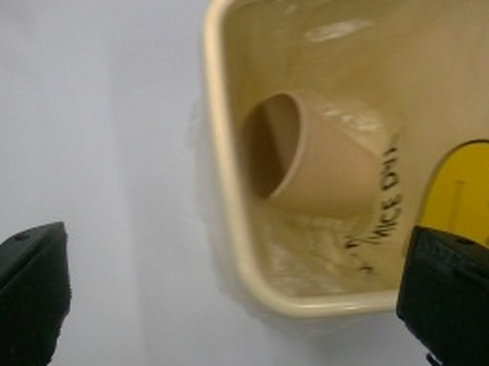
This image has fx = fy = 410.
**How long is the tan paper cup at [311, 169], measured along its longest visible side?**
roughly 9.9 cm

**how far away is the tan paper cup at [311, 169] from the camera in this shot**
roughly 24.0 cm

